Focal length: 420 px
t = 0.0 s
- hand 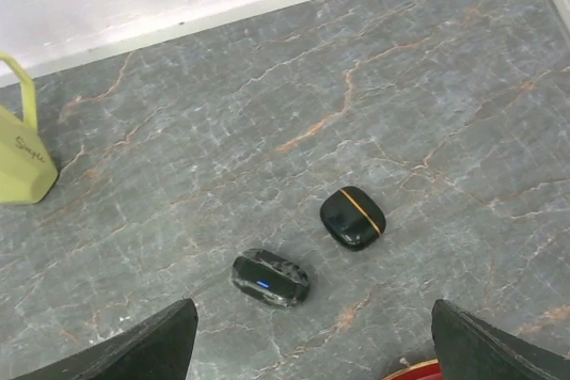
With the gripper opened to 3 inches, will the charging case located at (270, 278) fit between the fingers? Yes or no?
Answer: Yes.
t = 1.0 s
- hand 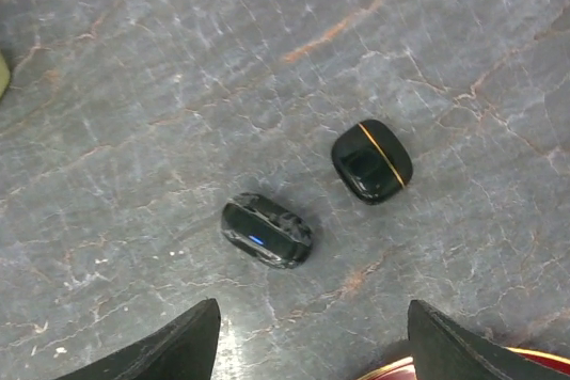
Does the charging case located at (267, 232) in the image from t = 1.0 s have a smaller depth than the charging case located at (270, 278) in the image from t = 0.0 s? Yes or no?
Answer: Yes.
